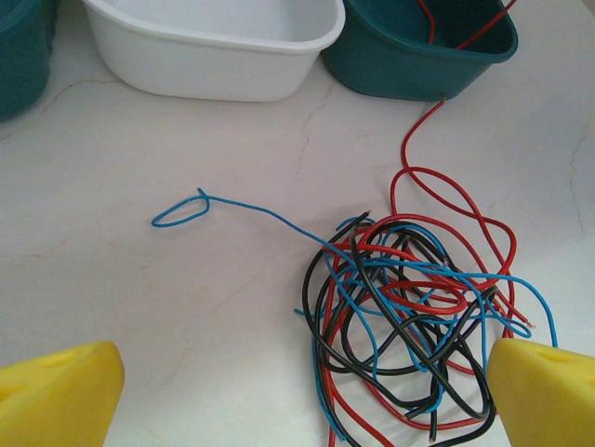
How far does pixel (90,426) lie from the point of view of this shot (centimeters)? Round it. ~8 centimeters
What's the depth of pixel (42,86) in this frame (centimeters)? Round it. ~21 centimeters
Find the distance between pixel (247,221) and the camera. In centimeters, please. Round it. ~23 centimeters
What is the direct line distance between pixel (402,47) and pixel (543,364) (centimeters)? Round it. ~23 centimeters
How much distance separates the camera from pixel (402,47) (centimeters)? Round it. ~25 centimeters
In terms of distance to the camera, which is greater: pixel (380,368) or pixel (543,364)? pixel (380,368)
